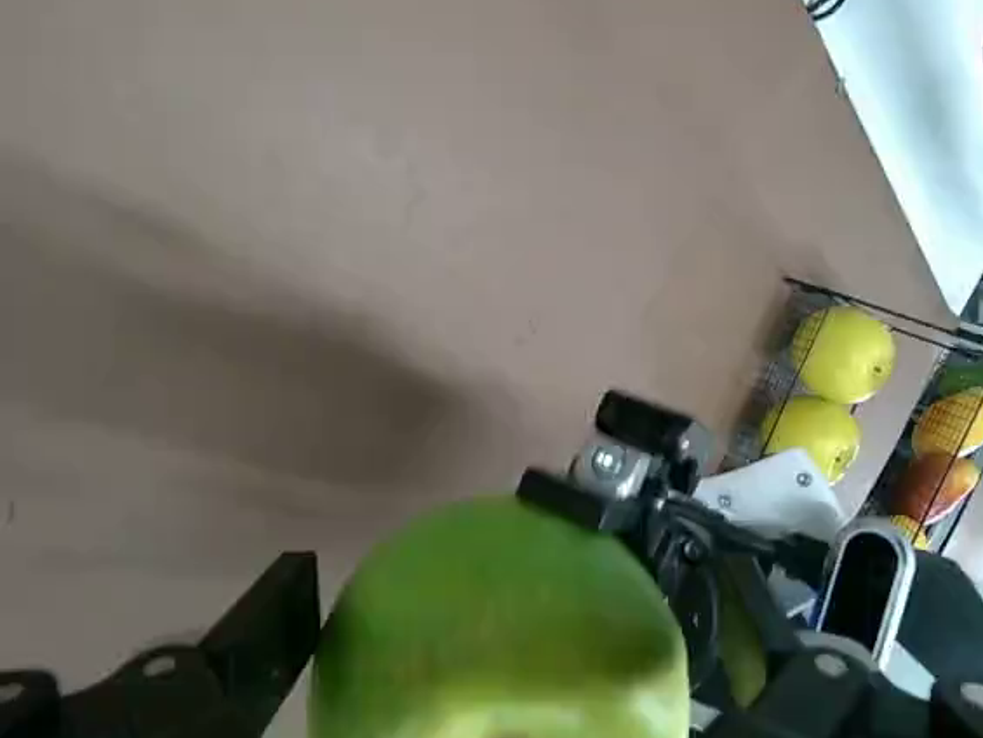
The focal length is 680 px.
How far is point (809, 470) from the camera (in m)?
0.306
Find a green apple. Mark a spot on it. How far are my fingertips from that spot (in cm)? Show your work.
Where the fingertips would meet: pixel (524, 563), depth ≈ 15.6 cm
Green apple: pixel (500, 629), depth ≈ 12.5 cm
Forward = object depth - fingertip depth = 12.5 - 15.6 = -3.1 cm
Right of the fingertips ≈ -0.3 cm
Down from the fingertips ≈ 0.2 cm
Straight-line distance = sqrt(forward^2 + right^2 + down^2) = sqrt((-3.1)^2 + (-0.3)^2 + 0.2^2) = 3.1 cm
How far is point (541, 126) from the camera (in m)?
0.499
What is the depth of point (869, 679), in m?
0.095
